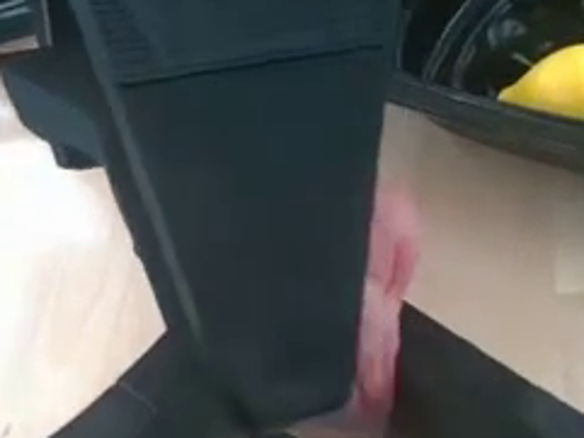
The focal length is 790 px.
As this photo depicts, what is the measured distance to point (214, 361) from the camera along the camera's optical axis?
74mm

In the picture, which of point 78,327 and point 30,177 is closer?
point 78,327

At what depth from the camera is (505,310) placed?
11.31 inches

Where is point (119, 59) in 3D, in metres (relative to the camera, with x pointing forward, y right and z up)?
(0.069, -0.015, 0.014)

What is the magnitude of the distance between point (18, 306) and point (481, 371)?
0.345 meters

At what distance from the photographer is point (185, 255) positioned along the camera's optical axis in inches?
2.80

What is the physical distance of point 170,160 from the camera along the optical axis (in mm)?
70

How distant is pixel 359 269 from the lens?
74 millimetres

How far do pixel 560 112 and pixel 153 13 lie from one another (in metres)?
0.241

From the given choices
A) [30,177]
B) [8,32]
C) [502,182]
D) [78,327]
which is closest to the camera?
[502,182]

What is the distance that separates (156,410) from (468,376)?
0.031 meters

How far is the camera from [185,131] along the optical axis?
0.231ft

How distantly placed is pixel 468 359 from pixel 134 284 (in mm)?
297

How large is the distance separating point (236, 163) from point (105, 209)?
13.66 inches

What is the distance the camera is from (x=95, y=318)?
36.1 centimetres

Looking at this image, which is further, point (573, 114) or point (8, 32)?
point (8, 32)

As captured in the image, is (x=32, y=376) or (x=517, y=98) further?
(x=32, y=376)

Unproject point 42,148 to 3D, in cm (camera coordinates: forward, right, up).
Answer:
(46.0, -15.0, 4.2)

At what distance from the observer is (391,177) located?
346 mm

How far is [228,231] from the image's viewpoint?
0.071 m

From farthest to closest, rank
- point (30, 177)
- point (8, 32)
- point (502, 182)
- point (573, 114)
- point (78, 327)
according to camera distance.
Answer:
1. point (8, 32)
2. point (30, 177)
3. point (78, 327)
4. point (502, 182)
5. point (573, 114)

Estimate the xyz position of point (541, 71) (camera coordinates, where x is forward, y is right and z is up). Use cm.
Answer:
(29.4, 9.0, 5.4)
